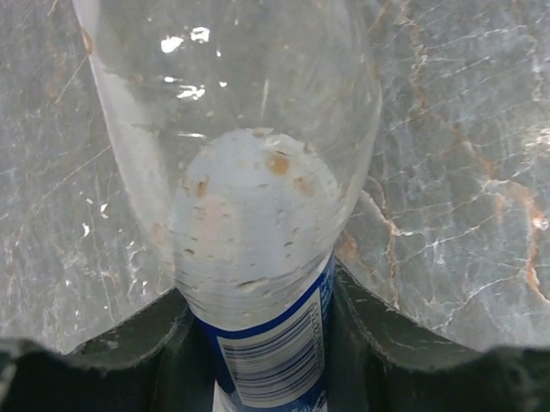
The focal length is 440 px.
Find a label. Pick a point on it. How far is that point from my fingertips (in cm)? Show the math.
Where the fingertips would meet: pixel (272, 262), depth ≈ 14.9 cm
Label: pixel (269, 355), depth ≈ 9.6 cm
Ahead = object depth - fingertip depth = 9.6 - 14.9 = -5.3 cm
Right of the fingertips ≈ 0.0 cm
Down from the fingertips ≈ 1.4 cm
Distance = √(ahead² + right² + down²) = √((-5.3)² + 0.0² + 1.4²) = 5.5 cm
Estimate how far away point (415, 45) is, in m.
0.232
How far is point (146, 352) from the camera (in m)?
0.070
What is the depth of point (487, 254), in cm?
20.6
